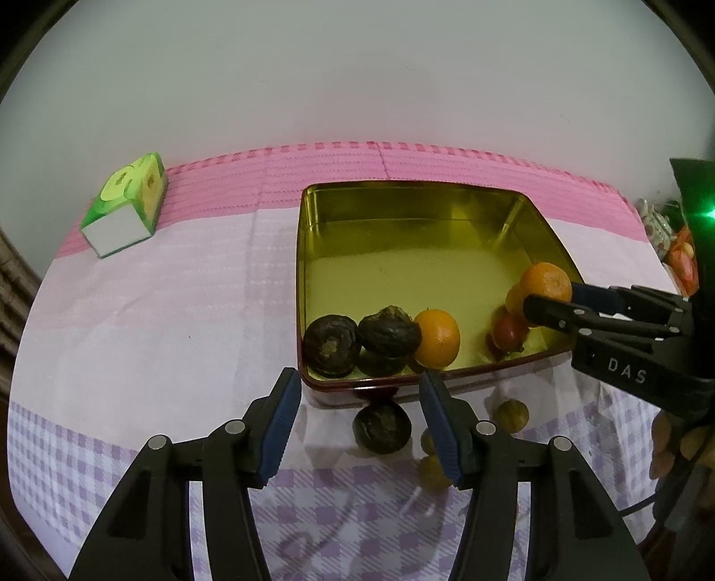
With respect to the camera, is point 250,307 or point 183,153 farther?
point 183,153

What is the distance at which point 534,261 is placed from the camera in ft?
0.81

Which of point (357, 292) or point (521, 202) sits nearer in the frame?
point (357, 292)

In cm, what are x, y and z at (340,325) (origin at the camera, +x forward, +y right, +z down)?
(17.3, -1.1, 1.4)

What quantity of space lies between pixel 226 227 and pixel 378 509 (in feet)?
0.94

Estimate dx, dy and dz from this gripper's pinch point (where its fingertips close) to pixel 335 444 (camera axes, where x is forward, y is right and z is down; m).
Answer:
(0.029, -0.014, 0.056)

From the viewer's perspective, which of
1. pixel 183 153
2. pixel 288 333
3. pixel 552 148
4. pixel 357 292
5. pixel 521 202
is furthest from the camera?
pixel 552 148

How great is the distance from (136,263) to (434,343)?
313 mm

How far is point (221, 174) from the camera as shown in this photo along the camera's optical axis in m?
0.32

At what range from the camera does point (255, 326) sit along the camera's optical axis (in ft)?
0.66

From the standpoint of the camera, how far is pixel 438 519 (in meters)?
0.13

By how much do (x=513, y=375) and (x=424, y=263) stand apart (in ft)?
0.41

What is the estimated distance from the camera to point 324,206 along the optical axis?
0.24 meters

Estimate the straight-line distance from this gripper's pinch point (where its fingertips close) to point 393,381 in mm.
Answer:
21

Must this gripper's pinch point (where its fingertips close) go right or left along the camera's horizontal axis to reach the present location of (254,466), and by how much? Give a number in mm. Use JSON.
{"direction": "left", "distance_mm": 29}

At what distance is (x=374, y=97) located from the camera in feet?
1.01

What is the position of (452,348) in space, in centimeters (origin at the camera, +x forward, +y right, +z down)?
(17.1, 6.2, 3.0)

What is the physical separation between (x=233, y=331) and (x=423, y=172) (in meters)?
0.30

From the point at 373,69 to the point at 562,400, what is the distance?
437 mm

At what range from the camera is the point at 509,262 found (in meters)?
0.25

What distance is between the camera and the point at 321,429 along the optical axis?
6.48 inches

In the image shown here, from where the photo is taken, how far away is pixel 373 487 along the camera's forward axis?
145 millimetres

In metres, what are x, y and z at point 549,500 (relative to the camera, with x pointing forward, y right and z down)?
(0.045, 0.051, 0.053)

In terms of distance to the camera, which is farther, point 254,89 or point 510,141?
point 510,141

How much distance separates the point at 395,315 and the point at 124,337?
242mm

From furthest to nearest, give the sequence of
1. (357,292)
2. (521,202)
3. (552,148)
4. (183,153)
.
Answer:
(552,148)
(183,153)
(521,202)
(357,292)

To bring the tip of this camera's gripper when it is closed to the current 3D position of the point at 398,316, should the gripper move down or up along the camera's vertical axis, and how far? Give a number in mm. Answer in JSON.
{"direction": "up", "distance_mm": 27}
